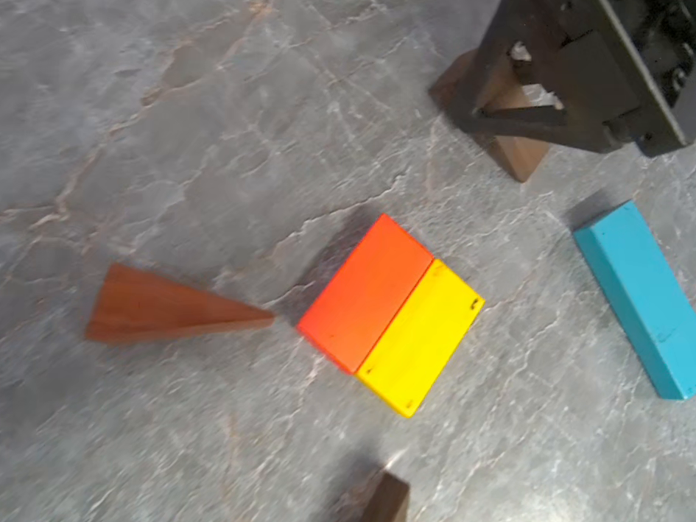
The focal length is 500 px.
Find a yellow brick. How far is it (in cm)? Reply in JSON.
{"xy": [403, 365], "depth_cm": 20.4}
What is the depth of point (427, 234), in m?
0.234
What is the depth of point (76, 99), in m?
0.209
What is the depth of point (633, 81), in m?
0.155
